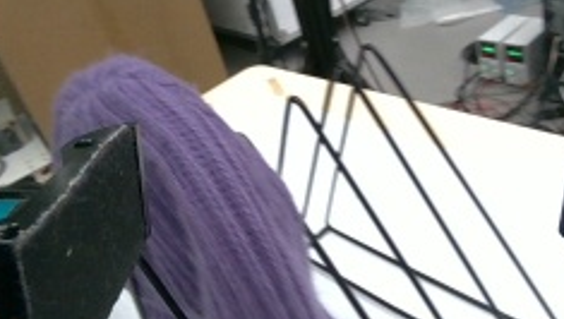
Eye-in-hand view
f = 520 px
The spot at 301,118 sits 0.6 meters from the camera.
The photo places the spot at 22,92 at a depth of 1.8 meters.
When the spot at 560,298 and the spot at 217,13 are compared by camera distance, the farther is the spot at 217,13.
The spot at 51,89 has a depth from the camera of 1.8 meters.
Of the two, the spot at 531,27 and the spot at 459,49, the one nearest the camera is the spot at 531,27.
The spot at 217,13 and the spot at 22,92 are 1.0 meters apart.
